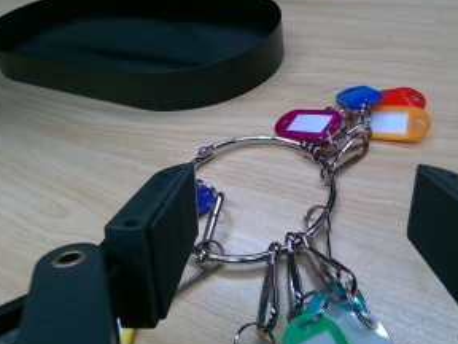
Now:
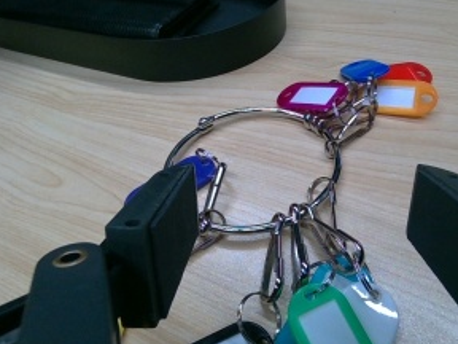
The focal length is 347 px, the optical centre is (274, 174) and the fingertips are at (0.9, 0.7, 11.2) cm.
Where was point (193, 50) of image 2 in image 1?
[193, 80]
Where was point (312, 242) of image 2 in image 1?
[307, 271]
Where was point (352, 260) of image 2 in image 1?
[345, 290]
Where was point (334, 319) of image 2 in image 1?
out of view
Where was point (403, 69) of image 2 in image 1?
[396, 94]
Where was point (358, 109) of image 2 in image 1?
[353, 135]
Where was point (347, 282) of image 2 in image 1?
[341, 311]
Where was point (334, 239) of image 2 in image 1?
[328, 269]
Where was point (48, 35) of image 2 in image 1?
[56, 69]
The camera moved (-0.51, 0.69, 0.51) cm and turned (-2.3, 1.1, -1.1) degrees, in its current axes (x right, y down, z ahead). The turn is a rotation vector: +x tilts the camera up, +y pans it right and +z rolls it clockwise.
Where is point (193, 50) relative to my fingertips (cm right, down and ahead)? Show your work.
Match in image 1: (193, 80)
Lens distortion: small
With the camera's turn undone = (193, 80) rotated by (2.3, -1.1, 1.1) degrees = (187, 63)
Shift in y = 63 - 50 = 13 px
Pixels from centre = 63 - 174 = -111 px
Depth = (focal length × move down - pixels from centre × move ahead) / shift = (347 × 0.69 - (-111) × 0.51) / 13 = (239.43 - (-56.61)) / 13 = 296.04 / 13 = 22.8 cm
Right of the camera = (x - centre x) × depth / focal length = (193 - 274) × 22.8 / 347 = -5.3 cm
Down from the camera = (y - centre y) × depth / focal length = (50 - 174) × 22.8 / 347 = -8.1 cm
From the fingertips = (right, down, depth) - fingertips = (-5.3, -8.1, 22.8) - (0.9, 0.7, 11.2) = (-6.2, -8.8, 11.6) cm
Between the fingers? no
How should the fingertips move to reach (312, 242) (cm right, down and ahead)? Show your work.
Match in image 1: (307, 271)
Lens distortion: small, but there's too little parallax to triangulate reliably
Depth by eye ≈ 14.3 cm
Right of the camera = (x - centre x) × depth / focal length = (312 - 274) × 14.3 / 347 = 1.6 cm
Down from the camera = (y - centre y) × depth / focal length = (242 - 174) × 14.3 / 347 = 2.8 cm
From the fingertips = (right, down, depth) - fingertips = (1.6, 2.8, 14.3) - (0.9, 0.7, 11.2) = (0.7, 2.1, 3.1) cm
Between the fingers? no
